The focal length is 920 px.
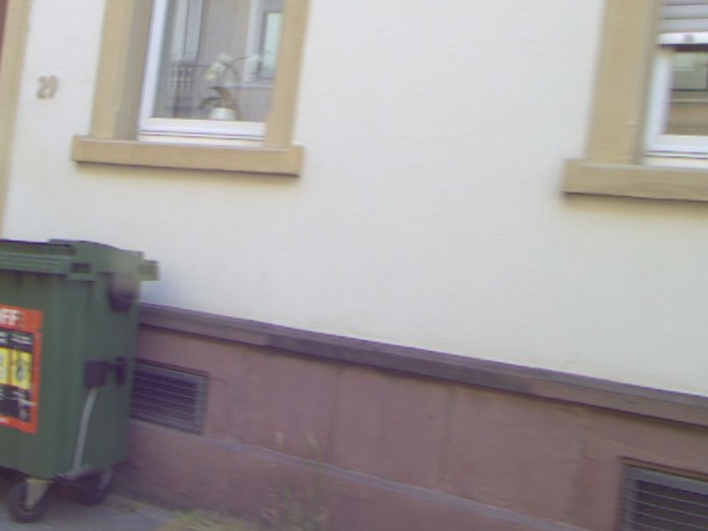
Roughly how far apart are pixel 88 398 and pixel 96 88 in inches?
75.5

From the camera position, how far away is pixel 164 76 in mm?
5606

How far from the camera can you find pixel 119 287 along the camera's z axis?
14.6 ft

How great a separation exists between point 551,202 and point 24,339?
8.30 ft

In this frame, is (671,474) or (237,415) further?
(237,415)

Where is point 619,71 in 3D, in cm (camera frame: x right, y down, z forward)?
(112, -80, 415)

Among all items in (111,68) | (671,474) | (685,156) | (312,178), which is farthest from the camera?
(111,68)

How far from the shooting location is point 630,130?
4.11m

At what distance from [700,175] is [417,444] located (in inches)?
64.4

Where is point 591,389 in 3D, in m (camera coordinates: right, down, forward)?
(0.98, 0.50, 4.03)

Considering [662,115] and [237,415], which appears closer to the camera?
[662,115]

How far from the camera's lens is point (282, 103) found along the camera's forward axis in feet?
15.9

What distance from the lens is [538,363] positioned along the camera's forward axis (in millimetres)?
4226

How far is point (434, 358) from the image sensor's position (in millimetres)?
4355

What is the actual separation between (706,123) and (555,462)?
1739 mm

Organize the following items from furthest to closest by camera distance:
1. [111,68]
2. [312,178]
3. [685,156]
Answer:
[111,68]
[312,178]
[685,156]

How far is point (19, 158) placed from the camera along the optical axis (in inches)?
221

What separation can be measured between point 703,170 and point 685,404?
39.4 inches

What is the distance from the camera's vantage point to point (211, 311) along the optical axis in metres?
4.94

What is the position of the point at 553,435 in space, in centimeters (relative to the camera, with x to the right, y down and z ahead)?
(84, 71, 409)

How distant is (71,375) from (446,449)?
178cm

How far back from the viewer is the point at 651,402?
392cm

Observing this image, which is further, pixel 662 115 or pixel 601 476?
pixel 662 115
